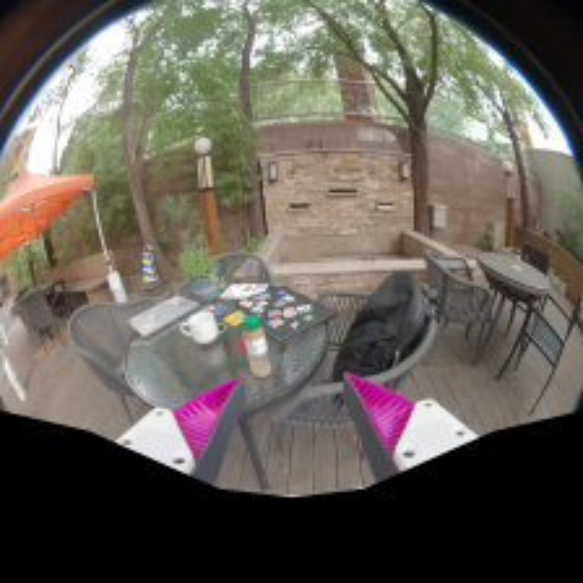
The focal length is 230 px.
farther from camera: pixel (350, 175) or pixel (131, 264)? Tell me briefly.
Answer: That's pixel (131, 264).
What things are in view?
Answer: Tables, chairs, a mug, a bottle, a backpack, trees, an orange canopy
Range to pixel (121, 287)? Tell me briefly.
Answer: Around 10.3 ft.
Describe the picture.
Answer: A gripper with pink fingers faces an outdoor patio where a table holds a mug, a bottle and a sticker-covered dark item, with a black backpack on a chair nearby.
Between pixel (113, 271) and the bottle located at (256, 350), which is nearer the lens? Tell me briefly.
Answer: The bottle located at (256, 350), by the look of it.
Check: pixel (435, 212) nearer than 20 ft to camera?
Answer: yep
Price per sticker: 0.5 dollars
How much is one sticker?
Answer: One sticker costs 0.5 dollars.
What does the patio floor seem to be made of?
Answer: The floor seems to be made of wooden planks.
